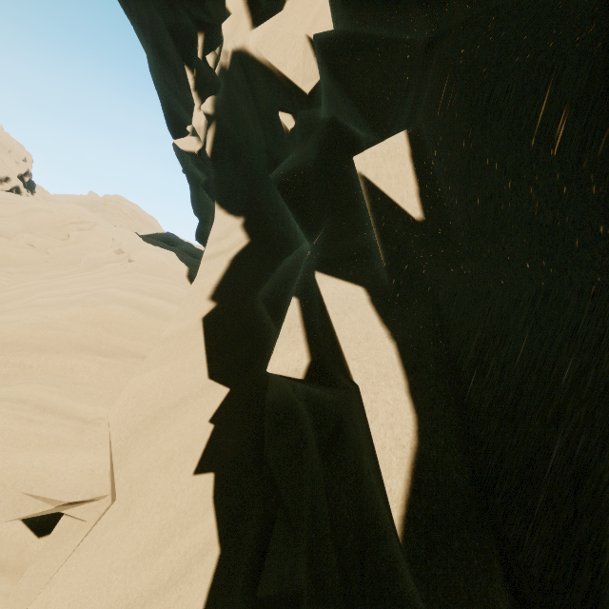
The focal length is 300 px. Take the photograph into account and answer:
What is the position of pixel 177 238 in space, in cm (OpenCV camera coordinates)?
(-1594, -830, 3822)

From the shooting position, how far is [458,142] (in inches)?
53.5

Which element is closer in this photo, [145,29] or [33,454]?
[33,454]

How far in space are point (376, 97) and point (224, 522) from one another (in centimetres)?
434

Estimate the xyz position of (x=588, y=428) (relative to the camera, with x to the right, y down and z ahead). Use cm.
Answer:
(75, 33, 81)

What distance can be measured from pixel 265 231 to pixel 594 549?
21.7ft

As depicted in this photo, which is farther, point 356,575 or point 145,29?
point 145,29

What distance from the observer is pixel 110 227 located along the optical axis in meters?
16.0

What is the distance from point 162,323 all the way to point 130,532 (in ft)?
16.6

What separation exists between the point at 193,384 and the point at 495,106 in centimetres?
441

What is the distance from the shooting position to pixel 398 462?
1092 millimetres

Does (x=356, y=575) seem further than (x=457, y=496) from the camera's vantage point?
Yes

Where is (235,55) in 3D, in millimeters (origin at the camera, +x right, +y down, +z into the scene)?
(-1423, -5133, 6281)

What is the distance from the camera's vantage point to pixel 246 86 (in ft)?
21.1

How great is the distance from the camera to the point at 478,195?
4.12 ft

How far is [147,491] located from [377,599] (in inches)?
122

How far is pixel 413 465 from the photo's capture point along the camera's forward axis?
109 centimetres

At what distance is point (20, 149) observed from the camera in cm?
5634

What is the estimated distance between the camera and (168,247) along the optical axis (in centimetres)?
2514

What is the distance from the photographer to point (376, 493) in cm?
173

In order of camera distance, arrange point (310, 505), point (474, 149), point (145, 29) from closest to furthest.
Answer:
1. point (474, 149)
2. point (310, 505)
3. point (145, 29)

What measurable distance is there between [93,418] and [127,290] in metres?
3.95

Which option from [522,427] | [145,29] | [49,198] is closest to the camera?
[522,427]
